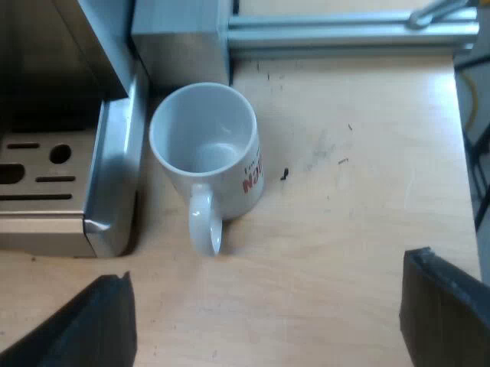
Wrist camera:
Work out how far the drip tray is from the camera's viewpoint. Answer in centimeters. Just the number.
38.2
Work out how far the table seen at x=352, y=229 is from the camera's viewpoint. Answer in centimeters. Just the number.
40.8
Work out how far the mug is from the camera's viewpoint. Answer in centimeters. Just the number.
42.9
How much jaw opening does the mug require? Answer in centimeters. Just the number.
7.2
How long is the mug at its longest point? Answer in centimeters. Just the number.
12.2
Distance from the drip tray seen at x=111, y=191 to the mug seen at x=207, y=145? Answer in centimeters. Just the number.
9.7
